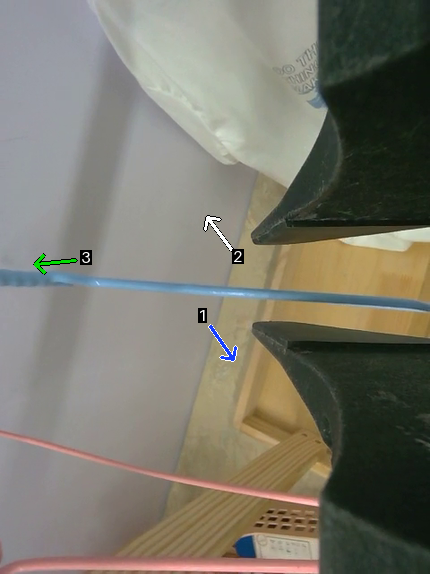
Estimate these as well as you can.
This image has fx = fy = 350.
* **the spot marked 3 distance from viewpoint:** 34.5 cm
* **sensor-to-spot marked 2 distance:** 55.0 cm
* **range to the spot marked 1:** 62.3 cm
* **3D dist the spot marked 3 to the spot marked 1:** 37.9 cm
